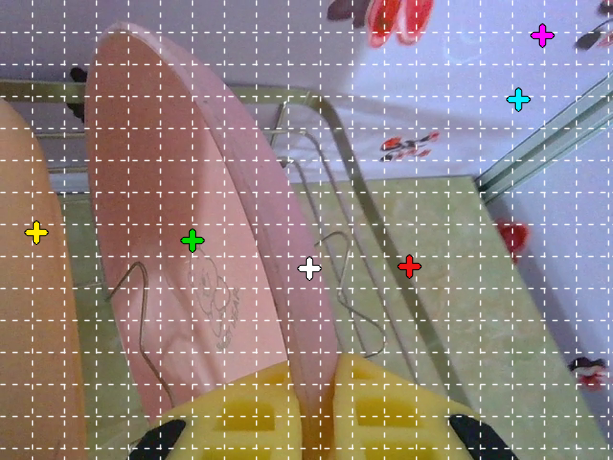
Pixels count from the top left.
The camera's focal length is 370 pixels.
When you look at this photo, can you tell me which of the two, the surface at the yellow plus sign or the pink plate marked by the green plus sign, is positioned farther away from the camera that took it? the pink plate marked by the green plus sign
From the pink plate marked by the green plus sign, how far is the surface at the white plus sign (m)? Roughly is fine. 0.10 m
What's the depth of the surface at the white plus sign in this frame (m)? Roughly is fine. 0.07 m
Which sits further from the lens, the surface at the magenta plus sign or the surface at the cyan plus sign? the surface at the cyan plus sign
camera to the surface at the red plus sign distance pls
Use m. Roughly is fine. 0.37 m
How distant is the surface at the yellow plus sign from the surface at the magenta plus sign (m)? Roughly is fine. 0.34 m
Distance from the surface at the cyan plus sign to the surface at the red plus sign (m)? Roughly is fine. 0.19 m
